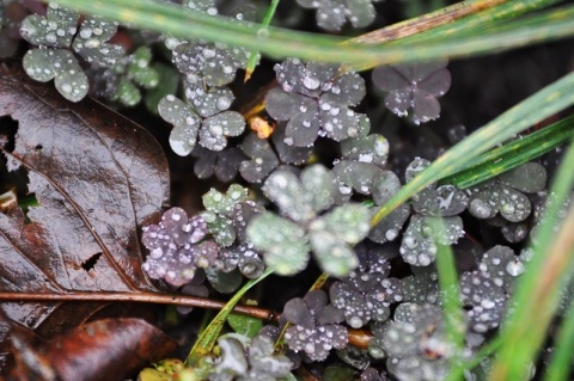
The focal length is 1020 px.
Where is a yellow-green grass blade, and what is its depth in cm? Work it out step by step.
Pixel: (218, 325)
Edges: (187, 364), (267, 269)
Size in pixels = √((267 − 187)² + (364 − 269)²) = 124 px
Actual size ≈ 2.5 cm
Depth = focal length × actual size ÷ size in pixels = 1020 × 2.5 ÷ 124 = 20.6 cm
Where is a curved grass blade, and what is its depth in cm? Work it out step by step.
Pixel: (450, 294)
Edges: (439, 221), (458, 346)
Size in pixels = √((458 − 439)² + (346 − 221)²) = 126 px
Actual size ≈ 2.4 cm
Depth = focal length × actual size ÷ size in pixels = 1020 × 2.4 ÷ 126 = 19.4 cm
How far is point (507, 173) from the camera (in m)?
0.206
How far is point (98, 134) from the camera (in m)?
0.208
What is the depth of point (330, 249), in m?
0.187
